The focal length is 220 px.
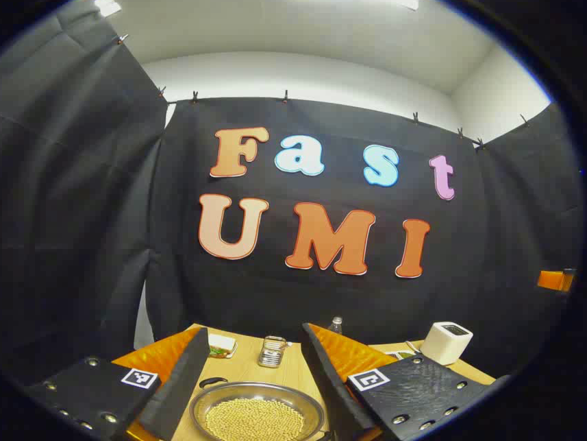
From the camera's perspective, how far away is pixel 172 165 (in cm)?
99.9

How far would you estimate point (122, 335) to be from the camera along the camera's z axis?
64.9 cm

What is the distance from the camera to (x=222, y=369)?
516 mm

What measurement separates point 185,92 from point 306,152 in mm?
977

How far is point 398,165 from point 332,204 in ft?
1.526

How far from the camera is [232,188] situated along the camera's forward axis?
100.3 centimetres

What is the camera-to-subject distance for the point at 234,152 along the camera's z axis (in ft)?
3.398

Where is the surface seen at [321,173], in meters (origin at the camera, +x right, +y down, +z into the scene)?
(0.139, -0.253, 1.019)

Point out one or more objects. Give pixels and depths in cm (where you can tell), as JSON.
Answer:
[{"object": "bottle", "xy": [336, 324], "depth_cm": 66.8}, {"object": "wooden table", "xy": [244, 367], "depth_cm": 55.9}, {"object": "white box", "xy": [445, 343]}, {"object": "small dish", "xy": [220, 345], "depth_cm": 61.0}, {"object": "shallow metal pot", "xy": [254, 419]}, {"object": "small metal jar", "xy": [273, 350], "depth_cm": 62.3}]

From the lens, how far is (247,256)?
0.956m

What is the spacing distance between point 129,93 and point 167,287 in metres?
1.149

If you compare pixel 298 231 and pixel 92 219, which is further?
pixel 298 231

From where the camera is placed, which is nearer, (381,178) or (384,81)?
(381,178)

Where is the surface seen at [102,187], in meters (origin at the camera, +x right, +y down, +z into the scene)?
(-0.750, -0.154, 0.617)

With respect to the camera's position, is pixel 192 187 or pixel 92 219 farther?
pixel 192 187

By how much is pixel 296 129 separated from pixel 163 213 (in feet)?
2.780

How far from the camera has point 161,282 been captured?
901mm

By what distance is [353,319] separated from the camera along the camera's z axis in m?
0.936
